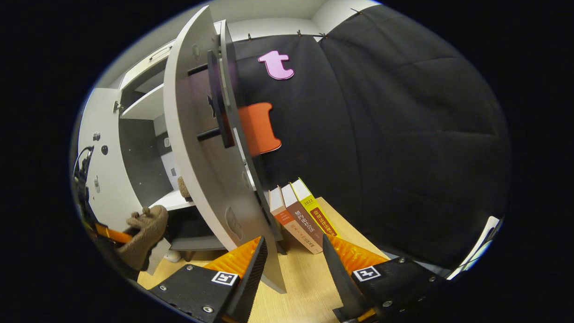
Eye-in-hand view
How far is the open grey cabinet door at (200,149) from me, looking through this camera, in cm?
14.3

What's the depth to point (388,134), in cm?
66.3

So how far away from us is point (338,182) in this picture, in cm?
92.6

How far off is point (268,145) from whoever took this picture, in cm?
81.4

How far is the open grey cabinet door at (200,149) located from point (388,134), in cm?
84.3

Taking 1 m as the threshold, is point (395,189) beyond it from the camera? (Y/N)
N.

